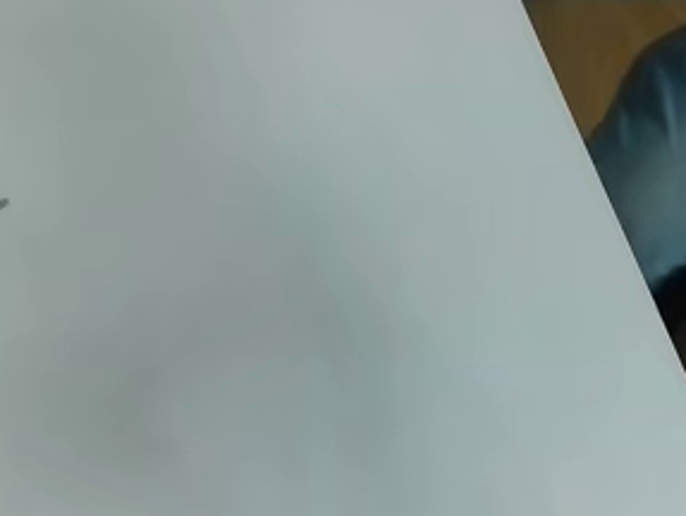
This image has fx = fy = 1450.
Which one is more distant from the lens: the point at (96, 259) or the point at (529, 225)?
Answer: The point at (529, 225).
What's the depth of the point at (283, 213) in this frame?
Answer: Approx. 480 mm.
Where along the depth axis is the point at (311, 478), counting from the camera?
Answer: Approx. 441 mm.
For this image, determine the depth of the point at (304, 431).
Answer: Approx. 448 mm.
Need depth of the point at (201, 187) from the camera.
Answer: Approx. 457 mm.
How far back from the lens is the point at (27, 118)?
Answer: Approx. 417 mm.
